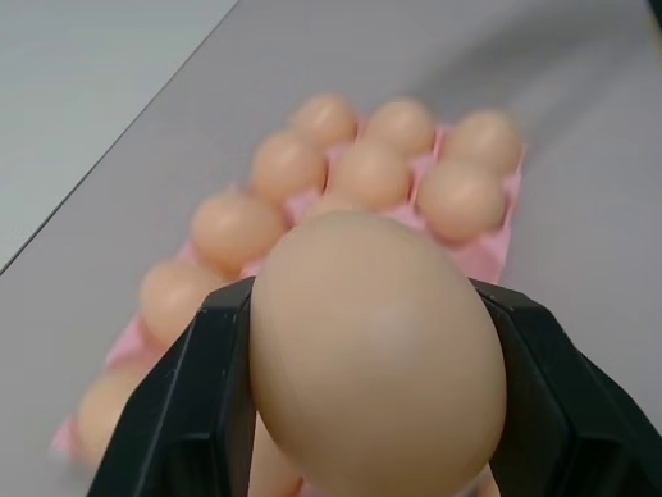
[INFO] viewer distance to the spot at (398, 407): 69 mm.
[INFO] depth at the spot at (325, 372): 72 mm.
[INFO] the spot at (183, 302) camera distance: 190 mm.
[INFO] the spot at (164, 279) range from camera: 193 mm.
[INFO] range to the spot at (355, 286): 77 mm.
